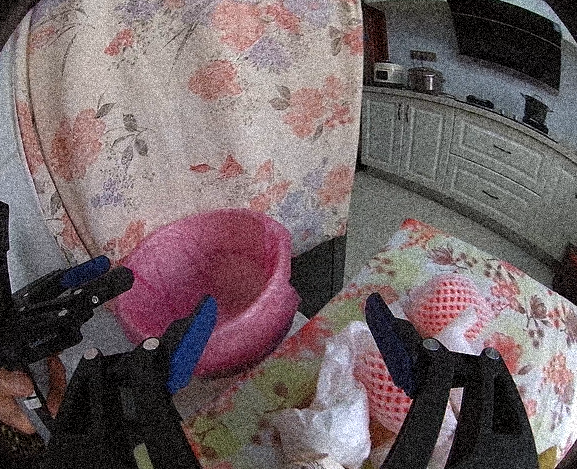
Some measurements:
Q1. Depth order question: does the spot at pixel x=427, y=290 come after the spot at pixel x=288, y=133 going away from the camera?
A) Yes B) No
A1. B

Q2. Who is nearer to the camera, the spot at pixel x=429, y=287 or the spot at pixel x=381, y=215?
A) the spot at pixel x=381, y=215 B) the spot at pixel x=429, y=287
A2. B

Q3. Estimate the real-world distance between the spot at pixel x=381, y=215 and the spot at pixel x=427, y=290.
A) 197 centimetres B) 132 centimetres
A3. B

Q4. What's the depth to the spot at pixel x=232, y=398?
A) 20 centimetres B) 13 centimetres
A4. A

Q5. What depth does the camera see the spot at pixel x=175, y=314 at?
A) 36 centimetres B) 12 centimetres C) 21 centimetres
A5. A

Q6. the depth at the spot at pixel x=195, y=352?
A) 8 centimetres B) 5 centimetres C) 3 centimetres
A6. A

